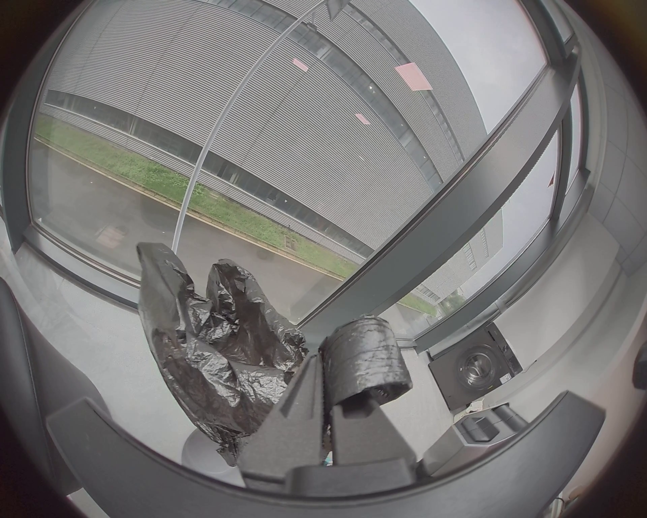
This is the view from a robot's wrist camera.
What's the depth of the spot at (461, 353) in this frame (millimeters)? Close to 1304 mm.
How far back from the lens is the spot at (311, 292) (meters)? Close to 0.724 m.
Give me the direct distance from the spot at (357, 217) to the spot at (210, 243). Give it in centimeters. I get 46.2 cm.
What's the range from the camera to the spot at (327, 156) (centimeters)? Approximately 40.2 cm.
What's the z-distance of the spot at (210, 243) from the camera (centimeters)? It's about 46.3 cm away.
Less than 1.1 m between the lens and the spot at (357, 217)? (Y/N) Y
